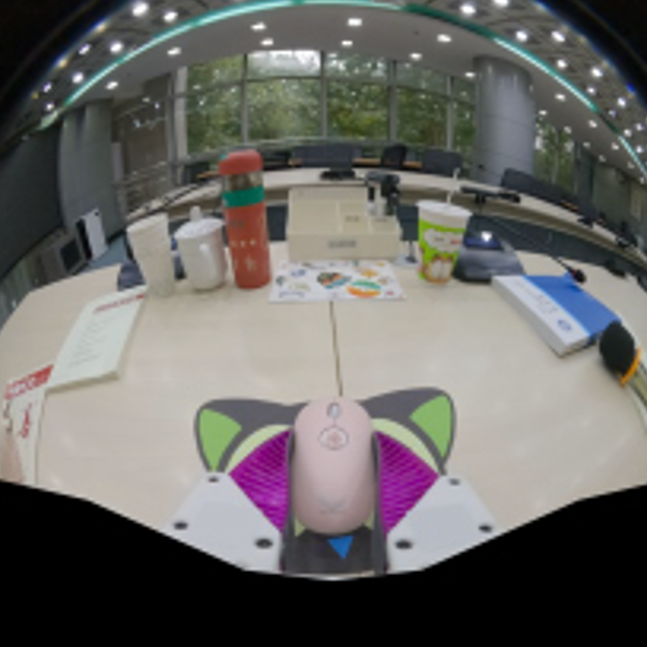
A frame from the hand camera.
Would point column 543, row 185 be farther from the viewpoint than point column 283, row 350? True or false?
True.
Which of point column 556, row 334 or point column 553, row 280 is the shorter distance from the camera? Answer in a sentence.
Weighing point column 556, row 334 against point column 553, row 280 for camera distance, the nearer is point column 556, row 334.
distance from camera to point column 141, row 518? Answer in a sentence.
The range from the camera to point column 141, row 518 is 150 millimetres.
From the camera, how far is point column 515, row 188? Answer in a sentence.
The distance from the camera to point column 515, row 188 is 2551 millimetres.
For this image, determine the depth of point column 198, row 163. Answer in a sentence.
The distance between the lens and point column 198, row 163 is 3749 millimetres.
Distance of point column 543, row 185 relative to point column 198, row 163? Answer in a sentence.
distance from point column 198, row 163 to point column 543, row 185 is roughly 5289 millimetres
